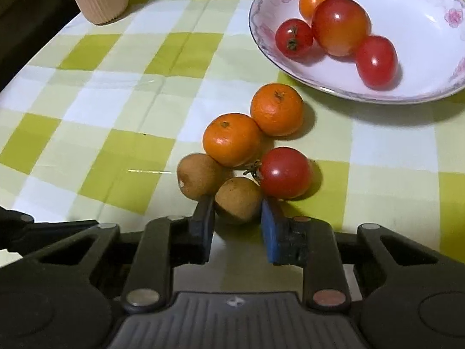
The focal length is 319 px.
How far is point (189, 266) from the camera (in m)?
0.16
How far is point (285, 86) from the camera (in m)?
0.19
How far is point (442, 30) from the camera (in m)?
0.21
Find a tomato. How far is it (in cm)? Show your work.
Pixel: (284, 172)
Edge pixels: (264, 153), (303, 193)
Size in the image = √((303 - 264)² + (193 - 153)²) = 56 px
Physical size ≈ 3.0 cm
Distance from the camera = focal length · physical size / size in the image = 319 · 3.0 / 56 = 17.1 cm
